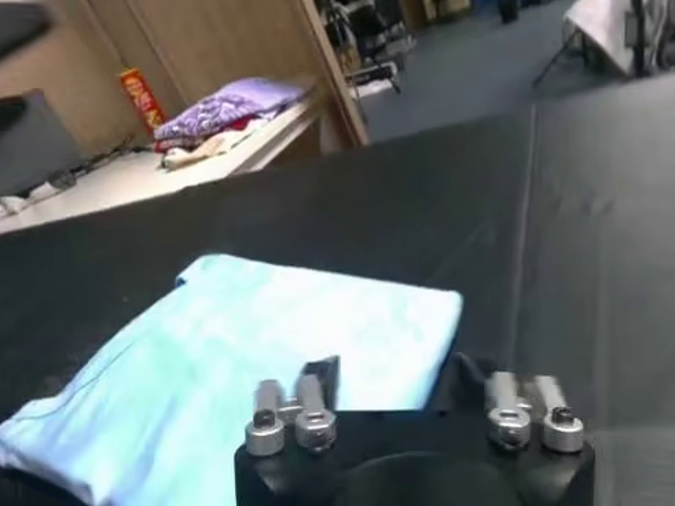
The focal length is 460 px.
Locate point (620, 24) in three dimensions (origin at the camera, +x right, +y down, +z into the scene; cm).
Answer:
(164.8, -133.4, 251.1)

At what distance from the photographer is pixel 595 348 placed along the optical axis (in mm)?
213

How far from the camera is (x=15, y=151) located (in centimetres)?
138.6

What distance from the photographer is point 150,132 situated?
1442mm

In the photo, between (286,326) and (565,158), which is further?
(565,158)

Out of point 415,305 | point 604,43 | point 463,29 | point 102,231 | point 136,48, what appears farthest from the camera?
point 463,29

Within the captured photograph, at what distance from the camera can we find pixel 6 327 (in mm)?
558

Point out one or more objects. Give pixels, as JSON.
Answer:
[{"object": "T-shirt", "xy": [252, 373]}]

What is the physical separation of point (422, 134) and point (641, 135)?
0.838 ft

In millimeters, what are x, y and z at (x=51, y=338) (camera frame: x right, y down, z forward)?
(-287, 87, 482)

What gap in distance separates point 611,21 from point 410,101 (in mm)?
1530

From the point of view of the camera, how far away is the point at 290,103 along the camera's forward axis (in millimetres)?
1067

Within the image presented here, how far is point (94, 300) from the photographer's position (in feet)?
1.723

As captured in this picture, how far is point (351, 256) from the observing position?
38.5 cm

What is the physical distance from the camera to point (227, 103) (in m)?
0.972

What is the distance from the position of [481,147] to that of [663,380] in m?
0.321

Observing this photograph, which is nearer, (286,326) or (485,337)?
(485,337)

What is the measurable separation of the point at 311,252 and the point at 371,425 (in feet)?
0.890
